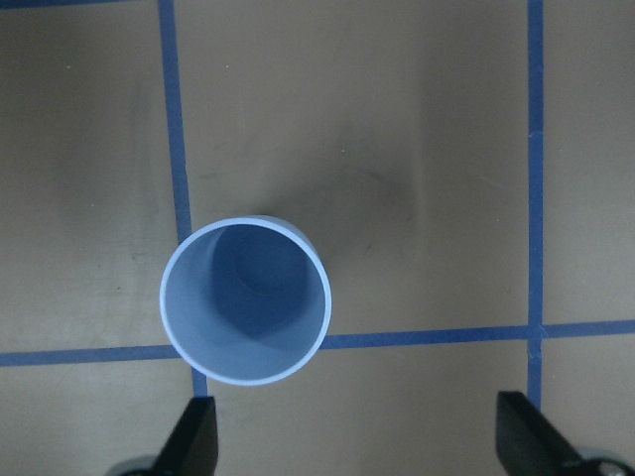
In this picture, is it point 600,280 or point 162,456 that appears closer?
point 162,456

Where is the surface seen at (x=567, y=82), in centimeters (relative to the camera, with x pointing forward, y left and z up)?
(29.6, -15.9, 10.0)

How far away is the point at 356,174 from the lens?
304 millimetres

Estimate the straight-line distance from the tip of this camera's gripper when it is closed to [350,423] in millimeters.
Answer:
184

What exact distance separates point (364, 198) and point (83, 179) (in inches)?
7.32

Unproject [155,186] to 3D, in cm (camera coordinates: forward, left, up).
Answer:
(30.5, 10.9, 3.4)

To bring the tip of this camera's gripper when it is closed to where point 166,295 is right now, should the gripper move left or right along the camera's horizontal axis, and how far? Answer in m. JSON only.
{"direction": "left", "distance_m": 0.083}

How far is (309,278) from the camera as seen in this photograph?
0.30m

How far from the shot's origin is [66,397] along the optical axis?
12.80 inches

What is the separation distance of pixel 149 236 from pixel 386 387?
19.3cm

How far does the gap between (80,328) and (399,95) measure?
0.27 meters

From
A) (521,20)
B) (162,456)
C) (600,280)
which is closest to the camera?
(162,456)

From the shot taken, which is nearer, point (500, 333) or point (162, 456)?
point (162, 456)

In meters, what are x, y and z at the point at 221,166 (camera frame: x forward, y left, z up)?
(0.303, 0.064, 0.047)

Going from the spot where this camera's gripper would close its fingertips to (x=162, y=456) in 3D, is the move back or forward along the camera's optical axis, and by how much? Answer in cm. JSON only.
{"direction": "back", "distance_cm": 4.9}

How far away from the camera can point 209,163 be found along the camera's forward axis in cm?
30.3

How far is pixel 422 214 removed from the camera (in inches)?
12.11

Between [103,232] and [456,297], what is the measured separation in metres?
0.24

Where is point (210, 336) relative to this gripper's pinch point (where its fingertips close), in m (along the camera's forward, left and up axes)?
(0.082, 0.069, 0.006)

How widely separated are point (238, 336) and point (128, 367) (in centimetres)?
11.5

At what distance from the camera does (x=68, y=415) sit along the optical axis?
0.33 meters

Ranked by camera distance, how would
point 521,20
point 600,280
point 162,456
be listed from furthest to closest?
point 600,280 > point 521,20 > point 162,456

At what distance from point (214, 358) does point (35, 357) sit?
0.18m

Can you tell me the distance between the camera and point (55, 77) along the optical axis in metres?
0.30

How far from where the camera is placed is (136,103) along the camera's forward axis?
11.73 inches

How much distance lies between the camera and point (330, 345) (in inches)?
12.62

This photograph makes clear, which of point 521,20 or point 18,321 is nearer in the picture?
point 521,20
